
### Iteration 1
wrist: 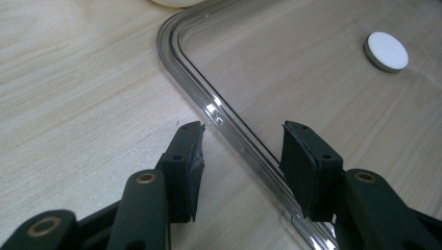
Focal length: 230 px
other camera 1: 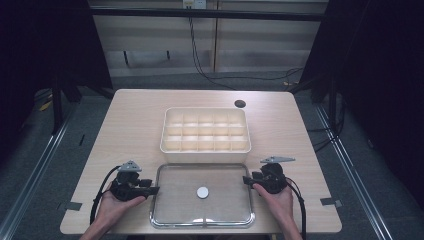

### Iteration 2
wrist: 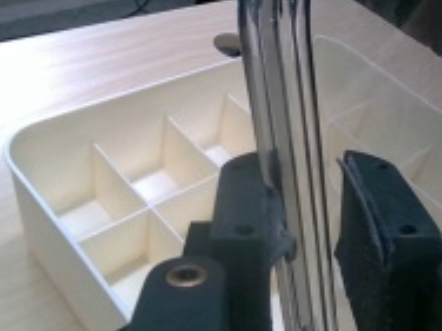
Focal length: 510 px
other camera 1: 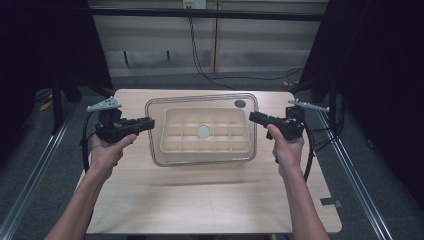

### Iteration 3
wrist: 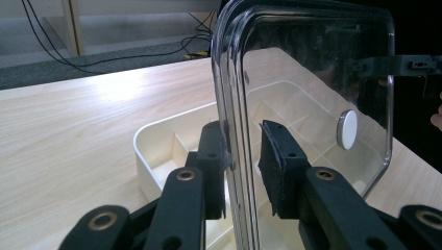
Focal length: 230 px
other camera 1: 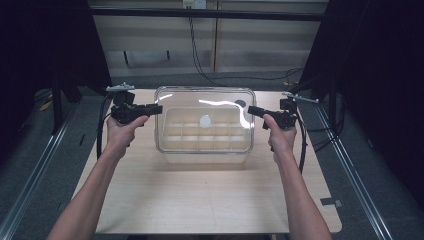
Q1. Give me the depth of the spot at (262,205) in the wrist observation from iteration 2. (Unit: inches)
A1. 3.4

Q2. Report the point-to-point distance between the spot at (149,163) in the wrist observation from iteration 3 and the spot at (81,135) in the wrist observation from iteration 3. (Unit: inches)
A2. 3.9

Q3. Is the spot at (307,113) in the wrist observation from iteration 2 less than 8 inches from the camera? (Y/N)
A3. Y

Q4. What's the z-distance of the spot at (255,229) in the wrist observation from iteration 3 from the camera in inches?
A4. 4.1

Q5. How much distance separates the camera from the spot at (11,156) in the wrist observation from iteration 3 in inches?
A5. 9.9

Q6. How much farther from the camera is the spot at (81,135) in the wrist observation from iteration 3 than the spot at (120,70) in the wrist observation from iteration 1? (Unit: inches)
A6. 6.8

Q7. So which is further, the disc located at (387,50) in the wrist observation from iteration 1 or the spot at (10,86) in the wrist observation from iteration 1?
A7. disc located at (387,50) in the wrist observation from iteration 1

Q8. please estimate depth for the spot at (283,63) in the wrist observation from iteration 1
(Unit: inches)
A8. 6.0

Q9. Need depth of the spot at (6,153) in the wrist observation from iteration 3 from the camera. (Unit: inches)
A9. 9.9

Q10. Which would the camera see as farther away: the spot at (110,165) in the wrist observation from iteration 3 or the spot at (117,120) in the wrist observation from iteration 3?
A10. spot at (117,120) in the wrist observation from iteration 3

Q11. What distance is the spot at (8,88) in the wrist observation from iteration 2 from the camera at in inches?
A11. 16.7

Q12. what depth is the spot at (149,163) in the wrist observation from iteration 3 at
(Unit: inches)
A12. 11.1

